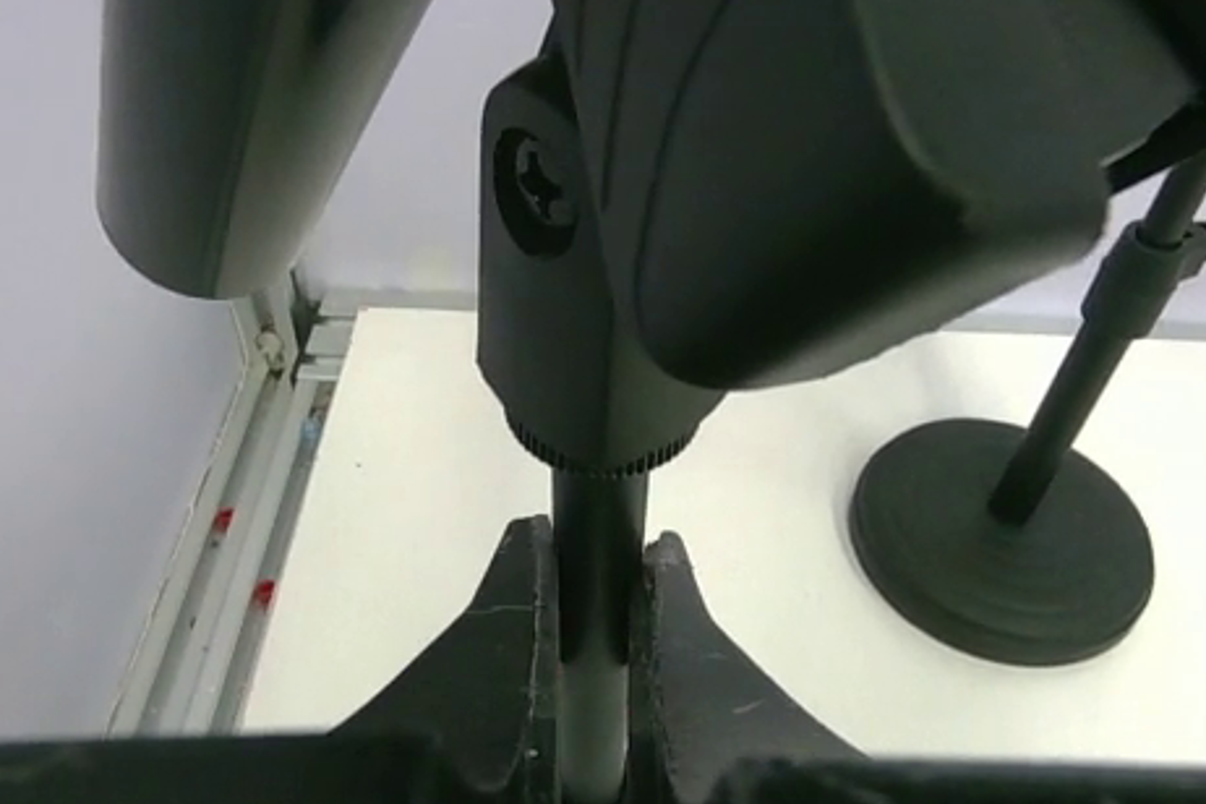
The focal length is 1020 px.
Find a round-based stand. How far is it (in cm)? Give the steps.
Pixel: (1050, 591)
Opposite edges: (859, 480), (1142, 608)
Size in the image = √((1142 − 859)² + (608 − 480)²) = 311 px
Real size ≈ 11.1 cm
Depth = focal length × real size / size in the image = 1020 × 11.1 / 311 = 36.4 cm
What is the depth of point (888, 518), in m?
0.391
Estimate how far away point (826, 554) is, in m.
0.398
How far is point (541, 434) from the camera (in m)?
0.102
